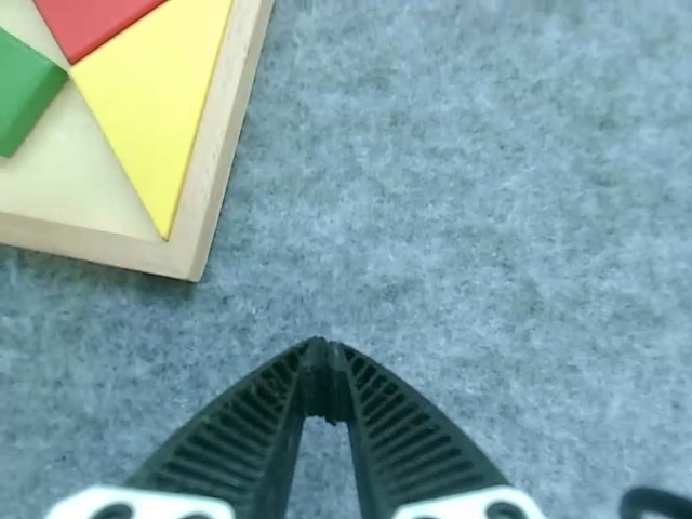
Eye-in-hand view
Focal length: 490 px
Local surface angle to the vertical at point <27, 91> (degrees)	82
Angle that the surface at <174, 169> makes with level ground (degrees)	2
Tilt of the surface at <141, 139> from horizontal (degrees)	0
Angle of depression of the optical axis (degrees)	77
